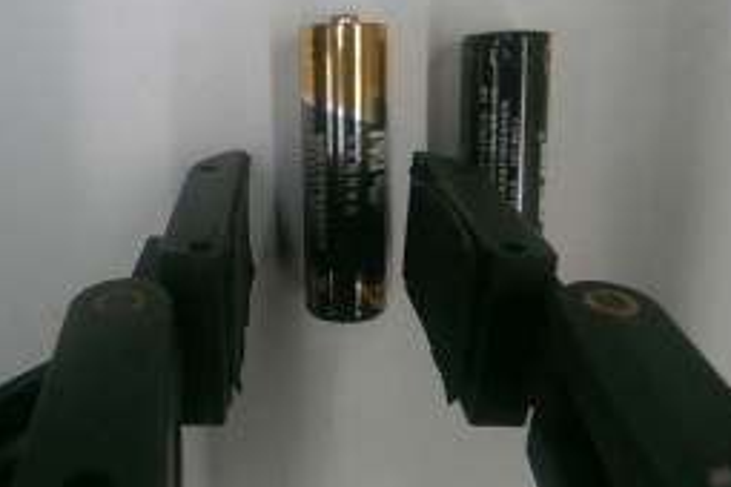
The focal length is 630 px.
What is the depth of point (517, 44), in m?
0.099
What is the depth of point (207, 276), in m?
0.070
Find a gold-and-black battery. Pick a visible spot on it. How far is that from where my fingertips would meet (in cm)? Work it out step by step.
Where the fingertips would meet: pixel (329, 225), depth ≈ 11.2 cm
Gold-and-black battery: pixel (342, 170), depth ≈ 8.9 cm
Ahead = object depth - fingertip depth = 8.9 - 11.2 = -2.3 cm
Right of the fingertips ≈ 0.0 cm
Down from the fingertips ≈ -0.9 cm
Total distance = √(ahead² + right² + down²) = √((-2.3)² + 0.0² + (-0.9)²) = 2.5 cm
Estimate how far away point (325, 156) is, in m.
0.090
